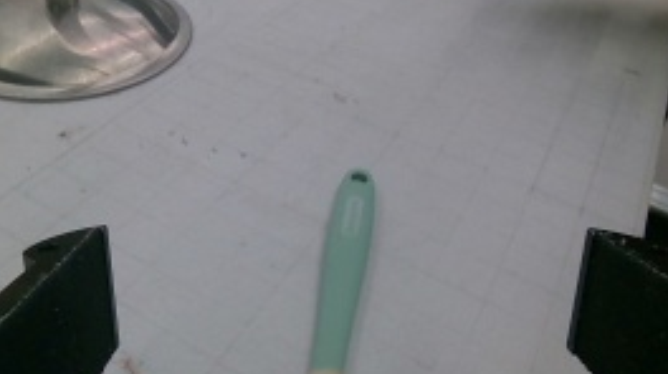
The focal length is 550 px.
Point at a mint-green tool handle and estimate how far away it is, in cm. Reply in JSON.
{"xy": [350, 228], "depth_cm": 23.5}
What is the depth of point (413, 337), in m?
0.202
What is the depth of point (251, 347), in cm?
19.5
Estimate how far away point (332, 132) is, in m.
0.285
